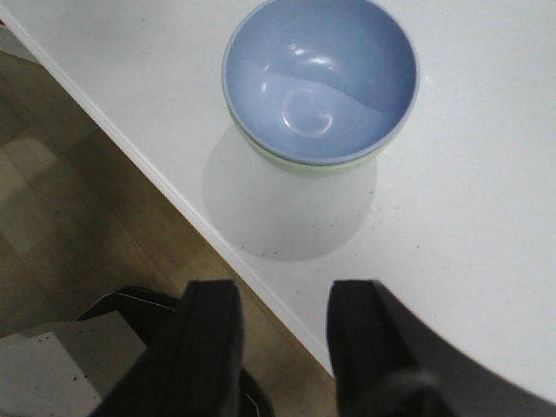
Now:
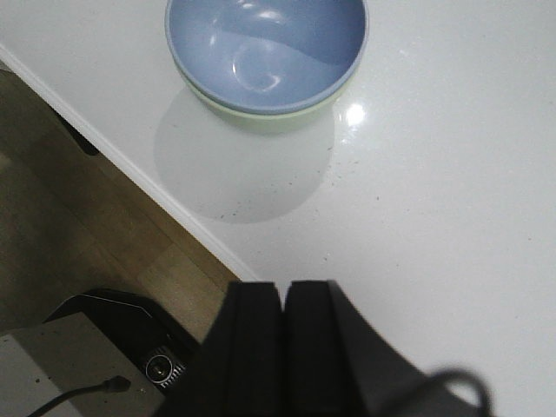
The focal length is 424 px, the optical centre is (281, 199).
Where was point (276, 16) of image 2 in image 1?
[327, 61]
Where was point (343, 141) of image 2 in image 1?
[385, 185]
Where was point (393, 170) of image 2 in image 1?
[435, 219]
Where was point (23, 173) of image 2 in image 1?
[68, 171]
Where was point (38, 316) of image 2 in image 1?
[75, 309]
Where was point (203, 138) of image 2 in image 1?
[250, 176]
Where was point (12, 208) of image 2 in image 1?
[56, 204]
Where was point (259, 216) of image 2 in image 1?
[299, 257]
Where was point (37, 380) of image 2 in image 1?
[75, 379]
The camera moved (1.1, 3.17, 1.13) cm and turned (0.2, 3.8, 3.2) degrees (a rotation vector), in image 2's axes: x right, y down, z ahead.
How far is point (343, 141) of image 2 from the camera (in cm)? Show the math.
Same point in image 1: (385, 185)
Lens distortion: small
Without the rotation = (385, 185) rotated by (-0.2, -3.8, -3.2) degrees = (355, 182)
Parallax in y = 182 - 141 = 41 px
Pixels from centre = 182 - 199 = -17 px
Depth = (focal length · move down - pixels from centre · move ahead) / parallax = (424 · 3.17 - (-17) · 1.13) / 41 = (1344.08 - (-19.21)) / 41 = 1363.29 / 41 = 33.3 cm
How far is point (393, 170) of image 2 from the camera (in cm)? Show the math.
Same point in image 1: (435, 219)
Lens distortion: small
Without the rotation = (435, 219) rotated by (-0.2, -3.8, -3.2) degrees = (405, 212)
Parallax in y = 212 - 170 = 42 px
Pixels from centre = 212 - 199 = 13 px
Depth = (focal length · move down - pixels from centre · move ahead) / parallax = (424 · 3.17 - 13 · 1.13) / 42 = (1344.08 - 14.69) / 42 = 1329.39 / 42 = 31.7 cm
